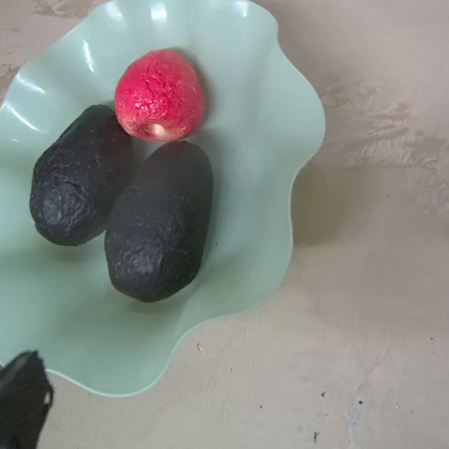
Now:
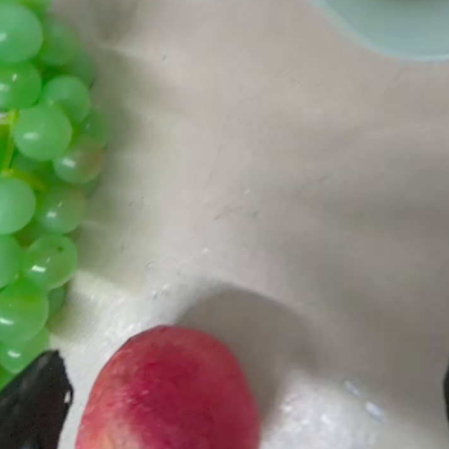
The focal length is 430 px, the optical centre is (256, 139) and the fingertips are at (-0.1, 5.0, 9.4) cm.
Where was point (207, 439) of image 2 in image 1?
out of view
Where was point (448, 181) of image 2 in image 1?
[219, 434]
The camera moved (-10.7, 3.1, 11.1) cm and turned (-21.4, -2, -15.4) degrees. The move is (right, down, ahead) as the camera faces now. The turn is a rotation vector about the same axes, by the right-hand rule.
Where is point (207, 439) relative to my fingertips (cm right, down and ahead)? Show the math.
In image 1: out of view, so can't triangulate
Estimated depth ≈ 12.1 cm
Right of the camera ≈ -1.4 cm
Down from the camera ≈ 7.9 cm
From the fingertips = (right, down, depth) − fingertips = (-1.4, 7.9, 12.1) − (-0.1, 5.0, 9.4) = (-1.3, 2.9, 2.7) cm
Between the fingers? no
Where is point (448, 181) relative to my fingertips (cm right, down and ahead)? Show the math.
In image 1: (219, 434)
Lens distortion: small
With the camera's turn undone = (219, 434) rotated by (21.4, 2, 15.4) degrees = (193, 225)
Disparity in x = 193 − 448 = -255 px
Pixels from centre = 193 − 256 = -63 px
Depth = (focal length × move right − pixels from centre × move ahead) / disparity = (430 × (-10.7) − (-63) × 11.1) / (-255) = (-4601 − (-699.3)) / (-255) = -3901.7 / (-255) = 15.3 cm
Right of the camera = (x − centre x) × depth / focal length = (448 − 256) × 15.3 / 430 = 6.8 cm
Down from the camera = (y − centre y) × depth / focal length = (181 − 139) × 15.3 / 430 = 1.5 cm
From the fingertips = (right, down, depth) − fingertips = (6.8, 1.5, 15.3) − (-0.1, 5.0, 9.4) = (6.9, -3.5, 5.9) cm
Between the fingers? no
